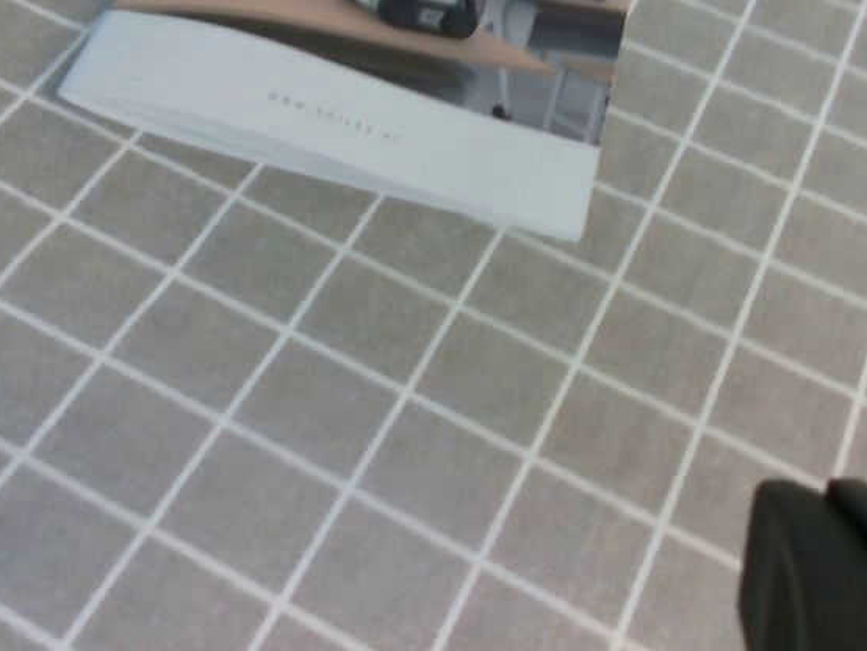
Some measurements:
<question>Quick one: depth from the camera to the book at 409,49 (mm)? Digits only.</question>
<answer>397</answer>
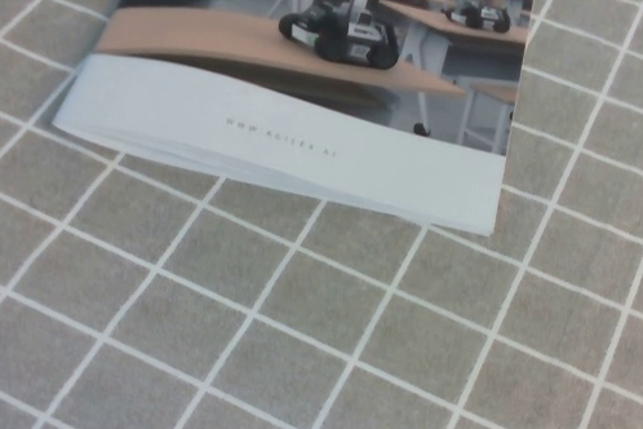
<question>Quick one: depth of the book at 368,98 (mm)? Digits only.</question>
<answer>388</answer>
